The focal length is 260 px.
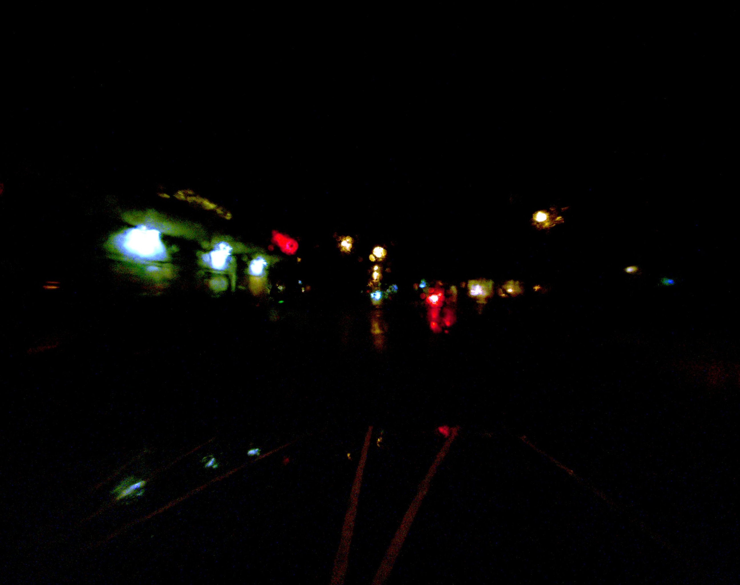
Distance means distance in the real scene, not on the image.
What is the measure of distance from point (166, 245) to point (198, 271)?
5.78 ft

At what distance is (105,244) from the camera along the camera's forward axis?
7003 millimetres

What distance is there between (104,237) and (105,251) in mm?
372

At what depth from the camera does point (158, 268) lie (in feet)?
28.5

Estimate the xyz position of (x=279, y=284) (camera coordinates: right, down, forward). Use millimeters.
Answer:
(-18812, -2268, 53376)

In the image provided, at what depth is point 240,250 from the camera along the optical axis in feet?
39.3

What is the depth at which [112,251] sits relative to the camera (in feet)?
23.5

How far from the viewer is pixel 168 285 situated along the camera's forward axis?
9129 millimetres

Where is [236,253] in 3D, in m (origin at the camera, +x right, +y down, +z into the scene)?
(-6.52, -2.03, 12.59)

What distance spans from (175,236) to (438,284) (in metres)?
33.3

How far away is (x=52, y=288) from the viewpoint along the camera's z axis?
6010mm

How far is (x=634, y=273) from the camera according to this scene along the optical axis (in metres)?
9.44

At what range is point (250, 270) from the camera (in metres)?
15.1

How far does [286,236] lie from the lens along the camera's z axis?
37.8 m

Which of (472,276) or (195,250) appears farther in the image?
(472,276)

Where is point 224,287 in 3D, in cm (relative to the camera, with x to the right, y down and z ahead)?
(-709, -38, 1251)

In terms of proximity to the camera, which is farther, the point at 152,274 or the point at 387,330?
the point at 387,330

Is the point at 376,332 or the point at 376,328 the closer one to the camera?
the point at 376,332

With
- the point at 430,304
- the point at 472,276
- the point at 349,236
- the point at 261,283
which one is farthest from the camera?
the point at 349,236

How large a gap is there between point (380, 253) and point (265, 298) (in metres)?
34.3

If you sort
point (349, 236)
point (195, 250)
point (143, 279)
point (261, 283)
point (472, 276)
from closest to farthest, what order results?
point (143, 279), point (195, 250), point (261, 283), point (472, 276), point (349, 236)

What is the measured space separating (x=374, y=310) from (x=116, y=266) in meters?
16.5

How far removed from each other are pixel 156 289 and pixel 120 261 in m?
1.43
